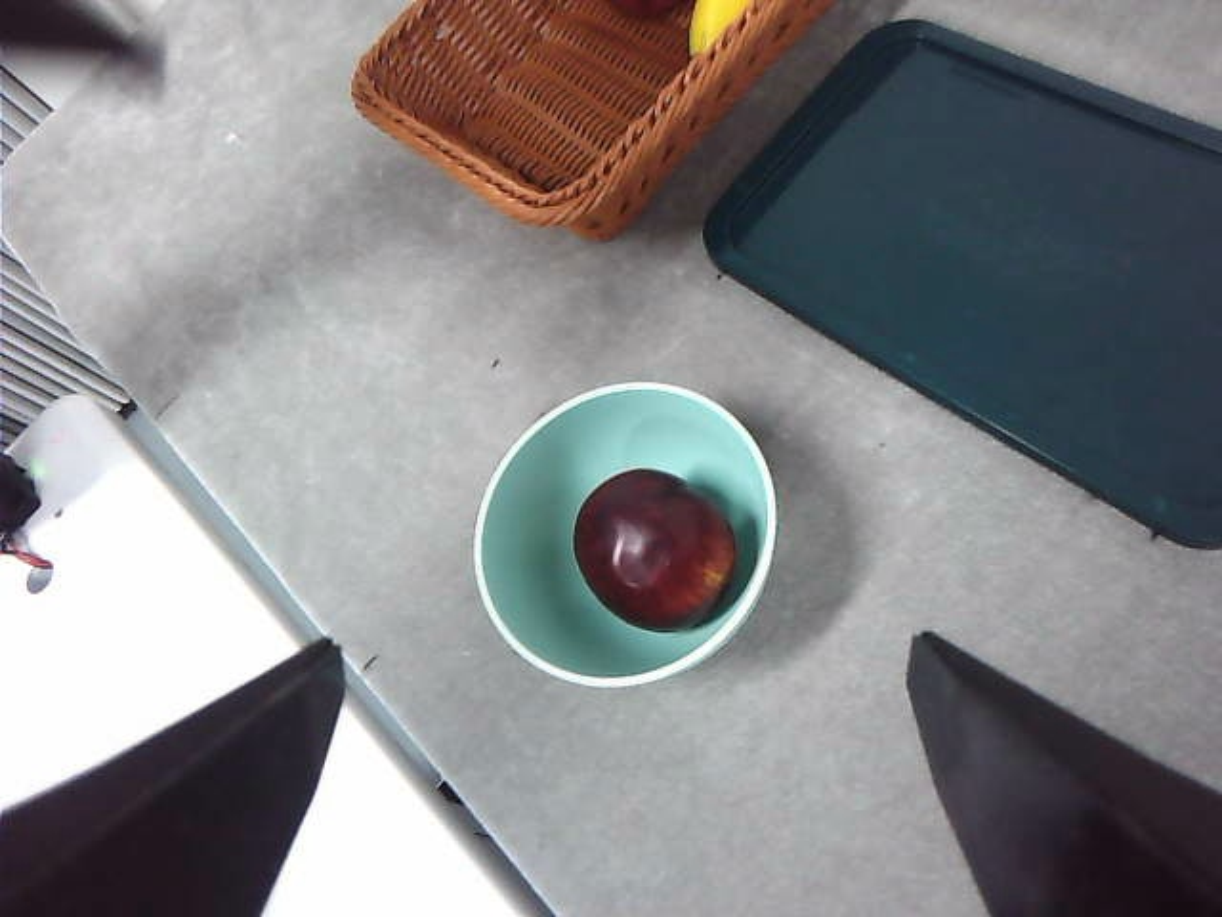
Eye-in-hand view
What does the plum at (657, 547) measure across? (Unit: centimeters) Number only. 6.4
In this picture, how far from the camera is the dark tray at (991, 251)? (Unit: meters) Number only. 0.378
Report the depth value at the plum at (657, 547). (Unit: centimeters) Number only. 31.8
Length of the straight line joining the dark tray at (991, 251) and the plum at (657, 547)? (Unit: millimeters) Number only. 202
